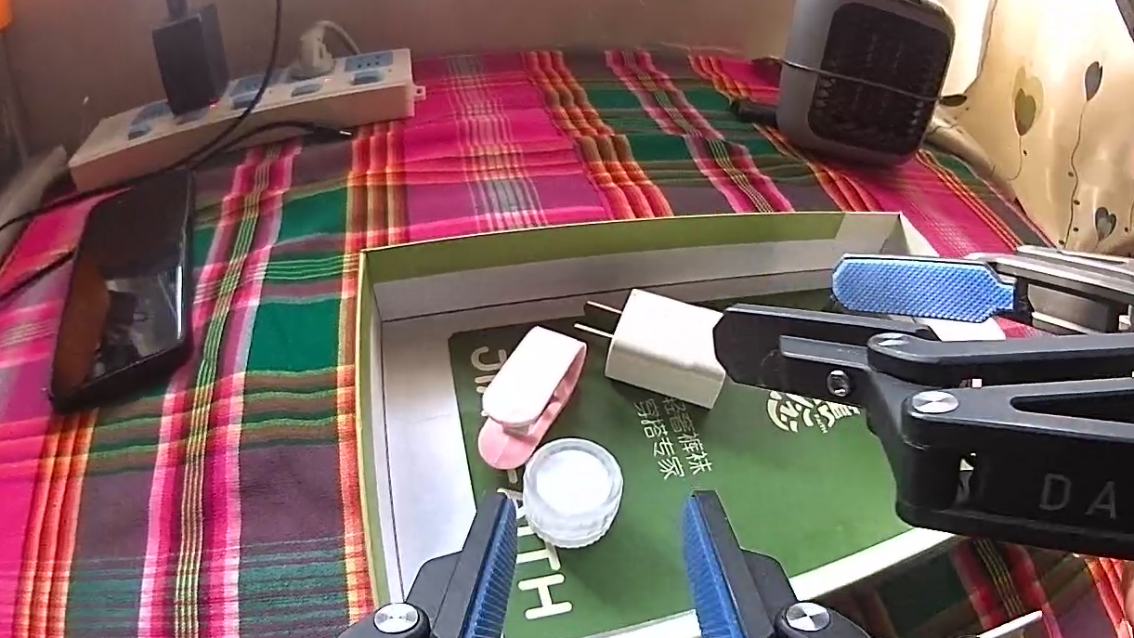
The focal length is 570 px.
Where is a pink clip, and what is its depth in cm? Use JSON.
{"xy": [537, 381], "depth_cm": 16.7}
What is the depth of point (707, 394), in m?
0.190
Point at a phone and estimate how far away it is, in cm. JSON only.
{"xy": [129, 302], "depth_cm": 19.0}
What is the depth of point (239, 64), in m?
0.343
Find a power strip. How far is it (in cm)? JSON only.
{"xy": [371, 87], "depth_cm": 30.3}
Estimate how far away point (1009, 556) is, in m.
0.167
